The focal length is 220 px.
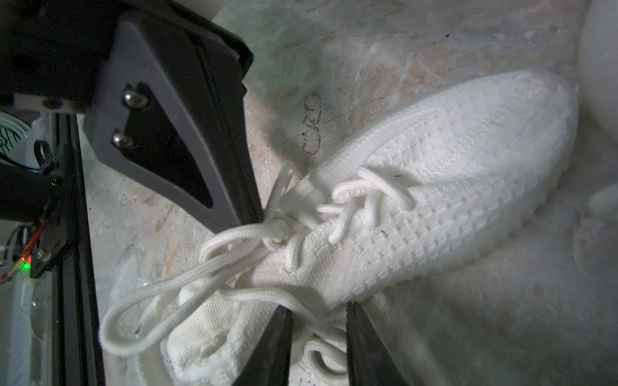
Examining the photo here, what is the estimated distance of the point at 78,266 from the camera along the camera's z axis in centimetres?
25.2

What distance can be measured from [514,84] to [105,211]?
39.4cm

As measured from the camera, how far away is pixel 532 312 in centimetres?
10.1

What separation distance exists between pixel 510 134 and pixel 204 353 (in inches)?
6.57

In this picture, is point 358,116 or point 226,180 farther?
point 358,116

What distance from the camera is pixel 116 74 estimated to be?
8.4cm

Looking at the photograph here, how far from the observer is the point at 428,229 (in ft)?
0.314

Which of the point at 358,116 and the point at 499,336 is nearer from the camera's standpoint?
the point at 499,336

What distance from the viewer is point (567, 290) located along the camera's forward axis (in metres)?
0.099

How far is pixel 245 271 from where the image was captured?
0.098m

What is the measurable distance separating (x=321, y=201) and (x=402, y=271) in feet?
0.159

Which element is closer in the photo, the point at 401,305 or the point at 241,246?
the point at 241,246

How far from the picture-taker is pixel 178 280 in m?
0.093

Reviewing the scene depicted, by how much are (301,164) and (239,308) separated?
0.109m

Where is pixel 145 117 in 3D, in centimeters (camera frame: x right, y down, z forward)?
(-7.2, -2.9, 9.2)

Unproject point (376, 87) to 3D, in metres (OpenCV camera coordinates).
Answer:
(0.049, -0.076, 0.172)

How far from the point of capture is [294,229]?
0.101 meters

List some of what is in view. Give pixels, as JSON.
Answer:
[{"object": "lace knot", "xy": [277, 230]}]
